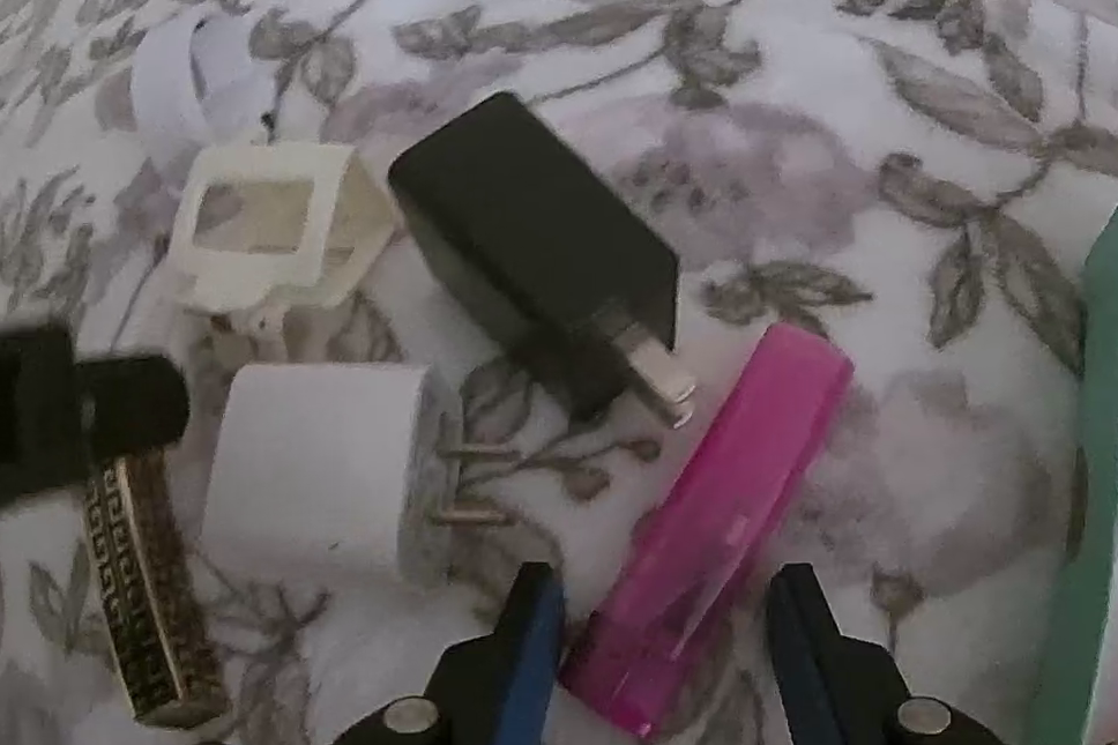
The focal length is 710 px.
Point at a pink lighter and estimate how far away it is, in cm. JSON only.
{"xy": [656, 621], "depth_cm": 11.6}
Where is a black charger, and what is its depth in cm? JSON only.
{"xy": [515, 225], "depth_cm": 11.4}
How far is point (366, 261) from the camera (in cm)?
15.3
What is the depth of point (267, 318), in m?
0.138
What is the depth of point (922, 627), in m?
0.120
